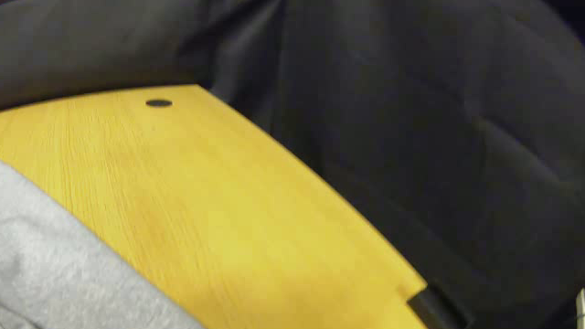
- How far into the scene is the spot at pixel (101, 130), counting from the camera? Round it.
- The spot at pixel (101, 130) sits 0.42 m from the camera.
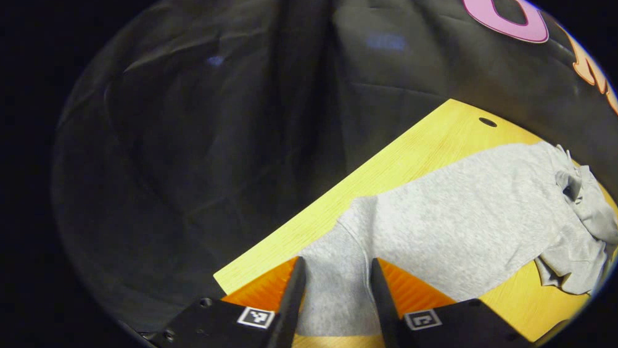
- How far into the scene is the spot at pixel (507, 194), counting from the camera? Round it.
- The spot at pixel (507, 194) sits 0.16 m from the camera.
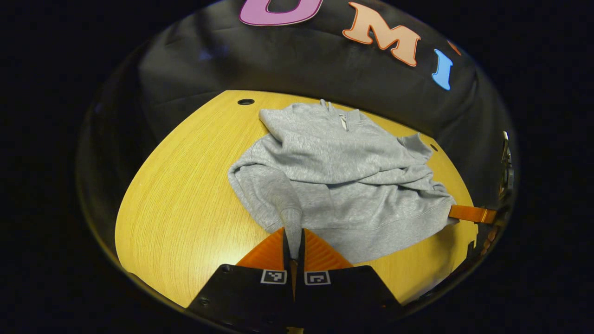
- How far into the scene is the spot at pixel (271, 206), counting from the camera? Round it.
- The spot at pixel (271, 206) sits 0.17 m from the camera.
